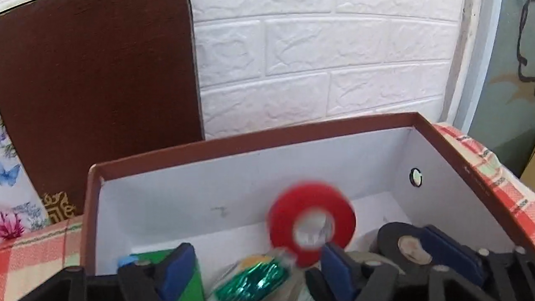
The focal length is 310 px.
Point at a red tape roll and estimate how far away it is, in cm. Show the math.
Location: (312, 214)
Opposite edges: (271, 241), (348, 201)
Apparent span = √((348 − 271)² + (241 − 201)²) = 87 px
True span ≈ 6.9 cm
Distance = focal length × true span ÷ apparent span = 310 × 6.9 ÷ 87 = 24.6 cm
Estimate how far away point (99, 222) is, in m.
0.187
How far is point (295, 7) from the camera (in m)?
0.316
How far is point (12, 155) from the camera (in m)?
0.249
